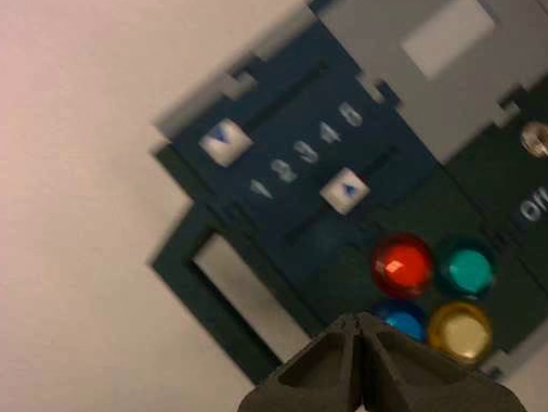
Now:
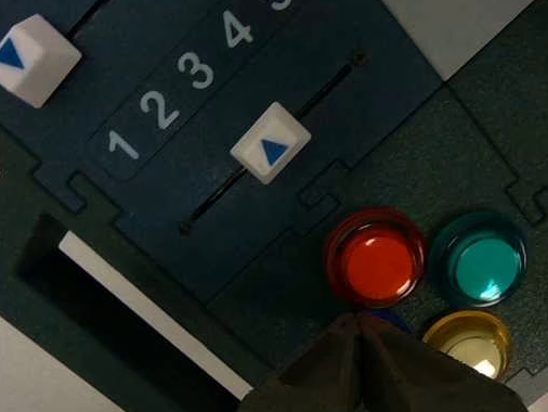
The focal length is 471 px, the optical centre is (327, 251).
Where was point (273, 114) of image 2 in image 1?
[344, 173]
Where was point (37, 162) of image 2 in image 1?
[214, 196]
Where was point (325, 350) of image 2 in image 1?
on the gripper
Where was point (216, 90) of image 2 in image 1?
[316, 163]
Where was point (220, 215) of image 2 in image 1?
[311, 232]
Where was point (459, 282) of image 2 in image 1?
[454, 280]
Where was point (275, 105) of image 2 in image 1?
[345, 168]
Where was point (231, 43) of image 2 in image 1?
[326, 139]
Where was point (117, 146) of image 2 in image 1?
[259, 190]
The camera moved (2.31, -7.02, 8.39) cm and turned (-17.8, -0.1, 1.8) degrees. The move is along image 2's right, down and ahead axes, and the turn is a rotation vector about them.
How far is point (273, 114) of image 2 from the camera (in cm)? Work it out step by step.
In image 1: (344, 173)
Lens distortion: small
Corrected for the turn = (344, 173) rotated by (17.8, 0.1, -1.8) degrees = (342, 8)
Parallax in y = 8 - 114 = -106 px
Pixels from centre = 8 - 251 = -243 px
Depth = (focal length · move down - pixels from centre · move ahead) / parallax = (471 · (-7.02) - (-243) · 8.39) / (-106) = (-3306.42 - (-2038.77)) / (-106) = -1267.65 / (-106) = 12.0 cm
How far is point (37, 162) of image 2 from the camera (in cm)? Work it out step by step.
In image 1: (214, 196)
Lens distortion: small
Corrected for the turn = (214, 196) rotated by (17.8, 0.1, -1.8) degrees = (200, 41)
Parallax in x = 200 - 37 = 163 px
Pixels from centre = 200 - 327 = -127 px
Depth = (focal length · move right - pixels from centre · move ahead) / parallax = (471 · 2.31 - (-127) · 8.39) / 163 = (1088.01 - (-1065.53)) / 163 = 2153.54 / 163 = 13.2 cm
